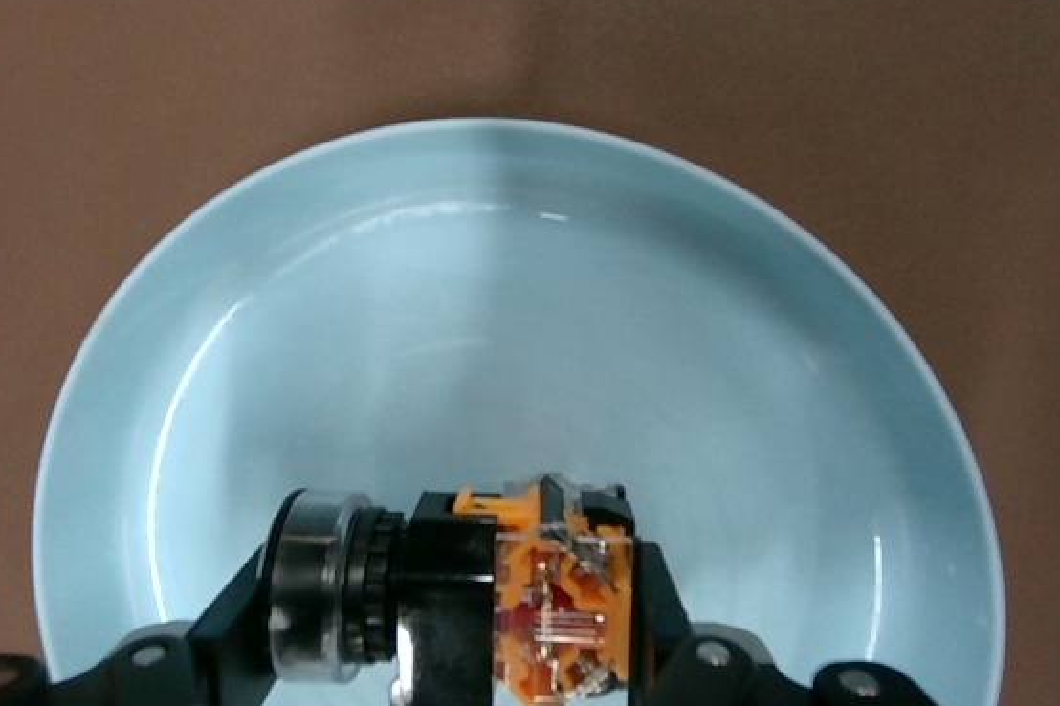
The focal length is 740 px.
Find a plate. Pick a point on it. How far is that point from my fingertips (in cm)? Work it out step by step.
Where the fingertips would meet: pixel (457, 598), depth ≈ 16.4 cm
Plate: pixel (462, 301), depth ≈ 15.1 cm
Forward = object depth − fingertip depth = 15.1 − 16.4 = -1.3 cm
Right of the fingertips ≈ 0.2 cm
Down from the fingertips ≈ -6.6 cm
Straight-line distance = √(forward² + right² + down²) = √((-1.3)² + 0.2² + (-6.6)²) = 6.7 cm
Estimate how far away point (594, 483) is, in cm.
15.0
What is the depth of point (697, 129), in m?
0.144
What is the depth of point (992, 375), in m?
0.142
